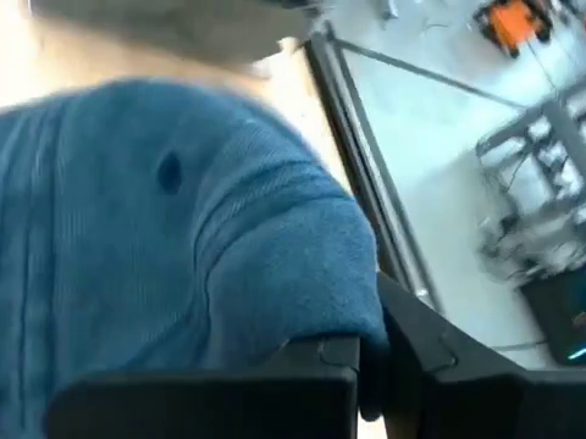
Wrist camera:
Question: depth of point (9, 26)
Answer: Approximately 29.9 centimeters.

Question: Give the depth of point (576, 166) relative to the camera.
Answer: The camera is 204.6 centimeters from point (576, 166).

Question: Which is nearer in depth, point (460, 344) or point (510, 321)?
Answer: Point (460, 344) sits closer.

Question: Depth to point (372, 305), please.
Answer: Point (372, 305) sits about 7.7 centimeters away.

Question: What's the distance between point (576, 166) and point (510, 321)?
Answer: About 94.4 centimeters.

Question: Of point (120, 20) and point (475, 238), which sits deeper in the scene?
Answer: Point (475, 238) lies farther out.

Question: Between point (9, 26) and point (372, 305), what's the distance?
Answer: Around 35.1 centimeters, point to point.

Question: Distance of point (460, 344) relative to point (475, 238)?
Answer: roughly 223.7 centimeters

